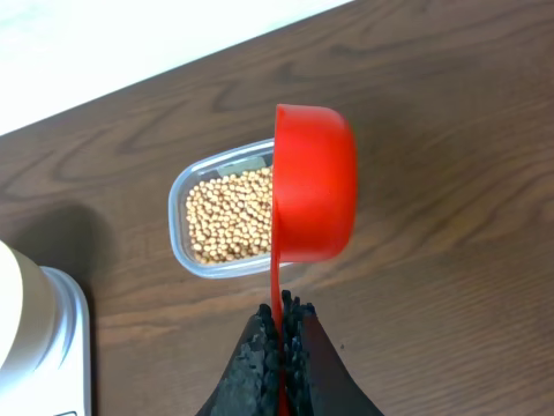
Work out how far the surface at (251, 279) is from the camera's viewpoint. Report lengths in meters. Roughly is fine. 0.39 m
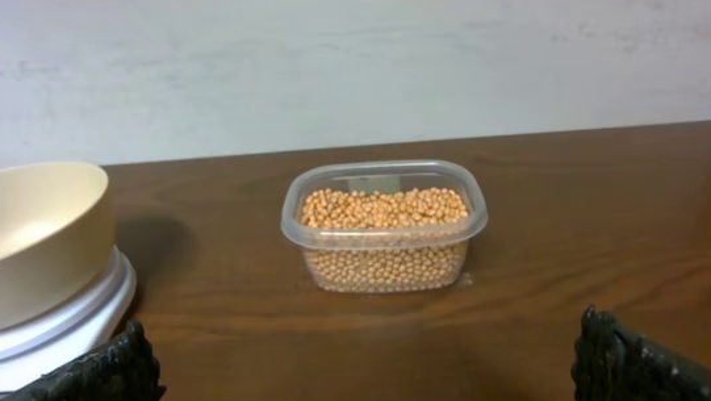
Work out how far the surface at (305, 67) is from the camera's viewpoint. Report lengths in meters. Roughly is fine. 0.57 m
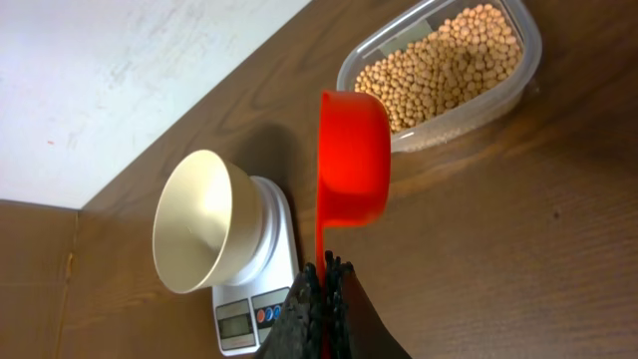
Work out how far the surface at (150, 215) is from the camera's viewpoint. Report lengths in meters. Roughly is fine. 0.68 m
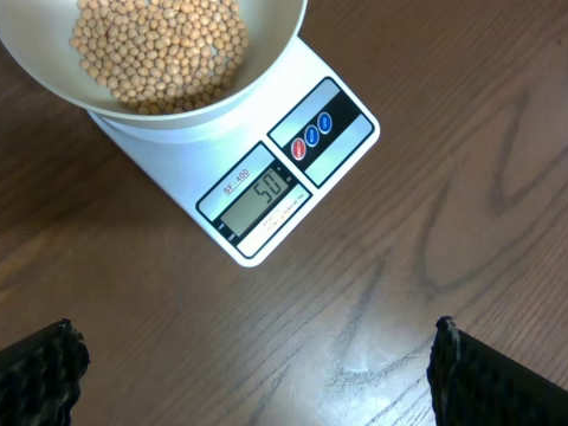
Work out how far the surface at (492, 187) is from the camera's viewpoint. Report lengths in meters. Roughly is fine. 0.33 m
